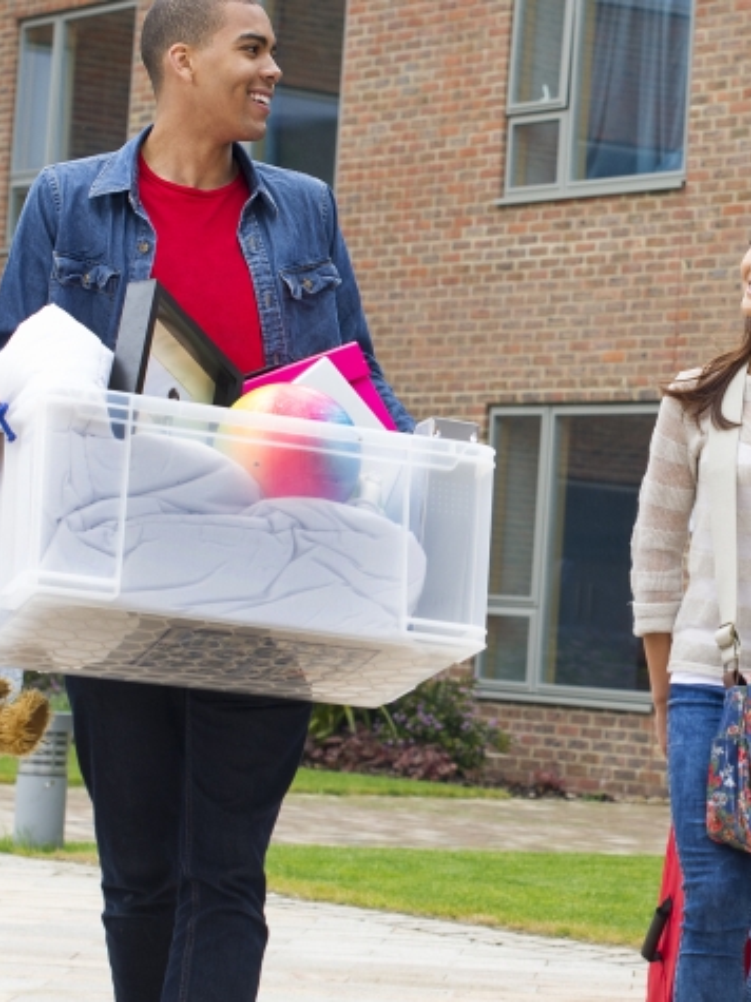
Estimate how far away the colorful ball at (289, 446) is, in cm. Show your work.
Endpoints: (218, 443), (359, 444)
Physical size ≈ 18.6 cm
Size in the image = √((359 − 218)² + (444 − 443)²) = 141 px
Focal length ≈ 2640 px
Depth = focal length × physical size ÷ size in the image = 2640 × 18.6 ÷ 141 = 348.3 cm
